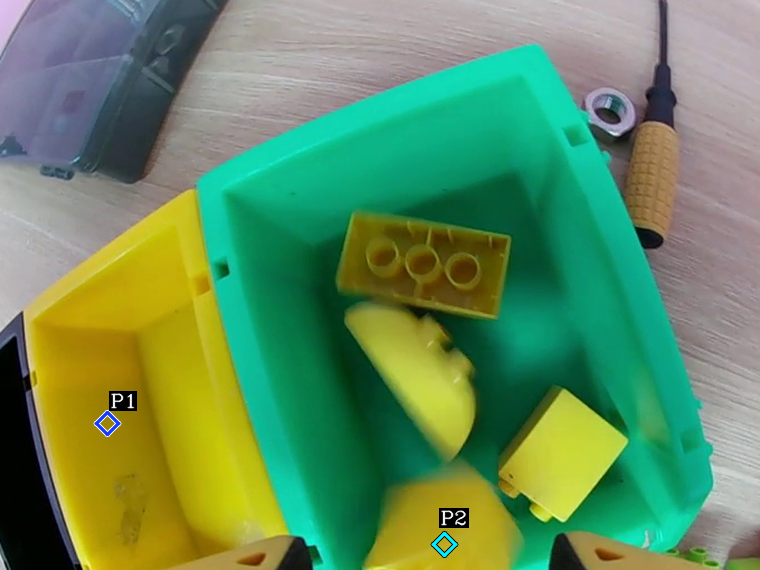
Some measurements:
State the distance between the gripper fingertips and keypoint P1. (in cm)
18.4 cm

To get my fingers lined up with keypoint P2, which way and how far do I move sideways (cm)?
right by 0.4 cm

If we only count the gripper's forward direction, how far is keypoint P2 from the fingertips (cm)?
2.6 cm

